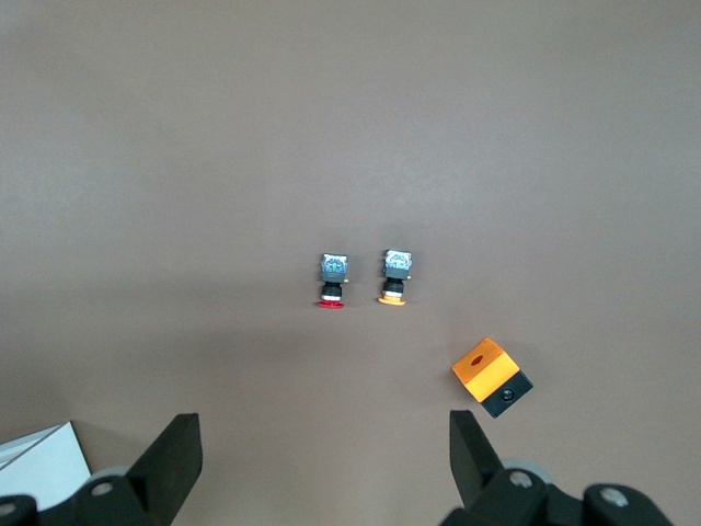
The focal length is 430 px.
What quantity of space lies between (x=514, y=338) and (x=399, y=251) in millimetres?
220

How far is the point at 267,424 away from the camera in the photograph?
64.9 cm

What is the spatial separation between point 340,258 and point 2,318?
1.674 ft

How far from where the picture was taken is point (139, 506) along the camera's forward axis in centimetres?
9.8

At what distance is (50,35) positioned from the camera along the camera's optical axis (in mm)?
582

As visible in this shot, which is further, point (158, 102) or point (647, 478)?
point (647, 478)

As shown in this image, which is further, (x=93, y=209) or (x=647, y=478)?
(x=647, y=478)

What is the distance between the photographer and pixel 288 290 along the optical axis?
0.627m

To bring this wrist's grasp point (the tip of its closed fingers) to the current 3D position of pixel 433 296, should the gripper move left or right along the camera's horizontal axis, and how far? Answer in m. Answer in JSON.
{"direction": "right", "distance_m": 0.130}

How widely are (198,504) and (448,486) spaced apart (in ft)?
1.297

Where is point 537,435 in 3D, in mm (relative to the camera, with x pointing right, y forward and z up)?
(287, 658, -267)

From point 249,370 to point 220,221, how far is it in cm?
22.7

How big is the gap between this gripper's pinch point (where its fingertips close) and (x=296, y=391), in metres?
0.504

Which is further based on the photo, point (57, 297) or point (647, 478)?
point (647, 478)

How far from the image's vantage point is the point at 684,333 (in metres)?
0.642

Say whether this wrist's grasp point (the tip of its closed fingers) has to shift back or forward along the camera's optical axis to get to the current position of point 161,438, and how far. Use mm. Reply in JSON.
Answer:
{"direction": "back", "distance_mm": 25}

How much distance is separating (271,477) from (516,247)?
516 millimetres

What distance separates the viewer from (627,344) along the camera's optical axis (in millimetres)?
643

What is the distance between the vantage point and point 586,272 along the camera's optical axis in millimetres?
630

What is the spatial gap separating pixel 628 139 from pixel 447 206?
27.9 cm

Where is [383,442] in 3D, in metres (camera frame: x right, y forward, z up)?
(0.048, 0.656, -0.275)

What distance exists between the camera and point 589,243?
0.626 metres

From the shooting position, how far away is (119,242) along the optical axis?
0.615 m

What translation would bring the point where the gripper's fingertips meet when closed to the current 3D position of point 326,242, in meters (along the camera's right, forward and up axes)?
(-0.028, 0.456, 0.092)

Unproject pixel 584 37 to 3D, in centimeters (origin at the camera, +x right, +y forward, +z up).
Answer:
(32.6, 59.2, 32.0)
